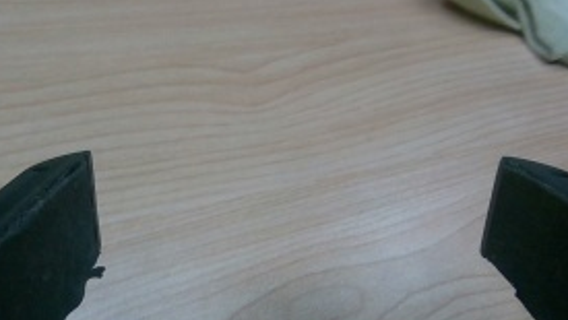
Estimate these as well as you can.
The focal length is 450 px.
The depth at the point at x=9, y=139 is 6.6 in.
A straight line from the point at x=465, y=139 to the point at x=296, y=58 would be 3.5 in long.
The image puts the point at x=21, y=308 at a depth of 2.5 in.
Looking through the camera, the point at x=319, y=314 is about 5.2 in away.
